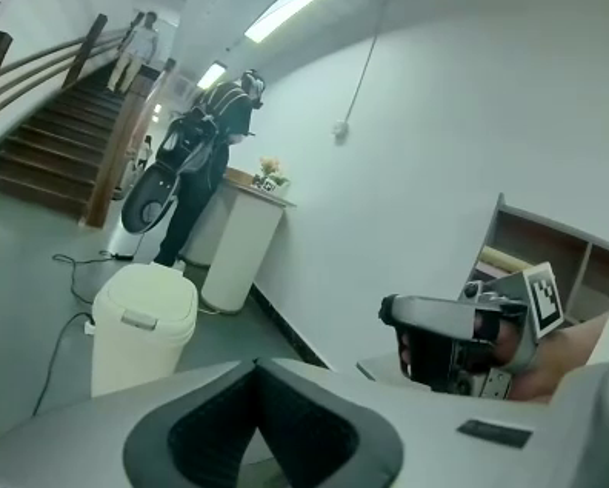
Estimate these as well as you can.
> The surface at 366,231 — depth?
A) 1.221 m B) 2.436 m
A
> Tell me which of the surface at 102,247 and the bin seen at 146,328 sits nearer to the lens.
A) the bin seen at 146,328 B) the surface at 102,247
A
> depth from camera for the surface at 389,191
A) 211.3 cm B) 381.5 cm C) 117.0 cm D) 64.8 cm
C
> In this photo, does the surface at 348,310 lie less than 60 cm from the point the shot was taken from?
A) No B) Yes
A
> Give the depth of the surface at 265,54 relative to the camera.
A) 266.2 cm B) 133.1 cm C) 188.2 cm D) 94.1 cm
A
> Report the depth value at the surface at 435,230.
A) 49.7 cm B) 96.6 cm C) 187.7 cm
B
